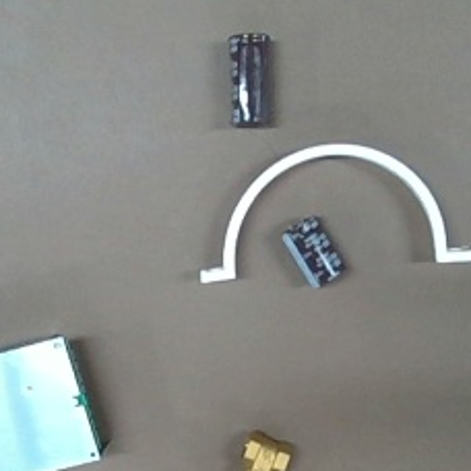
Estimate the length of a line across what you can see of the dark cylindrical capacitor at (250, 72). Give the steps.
Physical size ≈ 6.4 cm
Edge pixels: (250, 34), (250, 127)
Apparent size = 127 − 34 = 93 px
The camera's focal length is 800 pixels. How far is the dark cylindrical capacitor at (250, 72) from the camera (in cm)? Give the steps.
Depth = focal length × physical size ÷ apparent size = 800 × 6.4 ÷ 93 = 55.1 cm
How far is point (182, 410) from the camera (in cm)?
63.5
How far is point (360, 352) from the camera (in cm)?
61.9
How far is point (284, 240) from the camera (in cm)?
60.7
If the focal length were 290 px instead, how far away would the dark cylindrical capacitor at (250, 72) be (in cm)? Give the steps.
Depth = focal length × physical size ÷ apparent size = 290 × 6.4 ÷ 93 = 20.0 cm
